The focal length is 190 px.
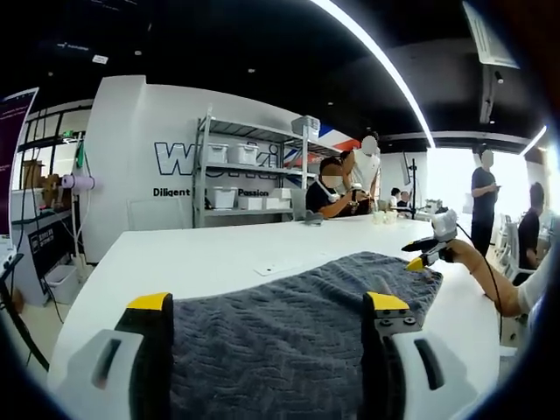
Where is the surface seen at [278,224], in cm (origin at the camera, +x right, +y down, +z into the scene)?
(2.7, 8.2, 113.3)

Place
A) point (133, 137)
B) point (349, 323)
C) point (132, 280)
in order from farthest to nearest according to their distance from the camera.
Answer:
point (133, 137), point (132, 280), point (349, 323)

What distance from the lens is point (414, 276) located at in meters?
0.35

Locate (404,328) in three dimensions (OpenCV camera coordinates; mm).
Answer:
(64, 58, 59)

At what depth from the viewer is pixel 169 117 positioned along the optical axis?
6.640 feet

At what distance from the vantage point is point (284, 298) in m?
0.31

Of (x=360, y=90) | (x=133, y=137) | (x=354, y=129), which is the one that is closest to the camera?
(x=133, y=137)

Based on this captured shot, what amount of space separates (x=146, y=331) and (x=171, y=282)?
1.133 feet

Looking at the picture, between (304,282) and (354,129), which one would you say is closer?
(304,282)

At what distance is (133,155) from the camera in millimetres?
1784

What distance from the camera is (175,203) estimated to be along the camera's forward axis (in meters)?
1.23

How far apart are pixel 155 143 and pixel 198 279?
7.799ft

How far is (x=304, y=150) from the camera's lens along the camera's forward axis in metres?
2.64

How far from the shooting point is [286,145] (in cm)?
323.5

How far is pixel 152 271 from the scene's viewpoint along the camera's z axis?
0.38 m

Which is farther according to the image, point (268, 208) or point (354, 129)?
point (354, 129)

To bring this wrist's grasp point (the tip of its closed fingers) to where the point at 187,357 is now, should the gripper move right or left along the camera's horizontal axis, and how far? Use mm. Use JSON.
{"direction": "left", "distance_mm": 100}

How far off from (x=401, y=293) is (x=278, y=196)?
2.37 meters

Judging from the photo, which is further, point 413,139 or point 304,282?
point 413,139

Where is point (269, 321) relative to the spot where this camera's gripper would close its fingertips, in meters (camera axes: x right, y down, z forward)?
(-0.005, 0.118, 0.121)

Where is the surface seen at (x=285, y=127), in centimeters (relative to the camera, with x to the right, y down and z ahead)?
(21.2, -156.0, 319.3)

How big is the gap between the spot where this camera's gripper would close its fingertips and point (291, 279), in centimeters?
29.9

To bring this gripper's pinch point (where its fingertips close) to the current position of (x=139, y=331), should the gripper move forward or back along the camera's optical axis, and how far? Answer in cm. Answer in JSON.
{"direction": "back", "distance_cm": 6.6}

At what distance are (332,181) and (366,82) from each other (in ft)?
6.67

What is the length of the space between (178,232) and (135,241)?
0.24 metres

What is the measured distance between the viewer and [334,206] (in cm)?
142.8

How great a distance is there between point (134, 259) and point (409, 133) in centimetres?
623.7
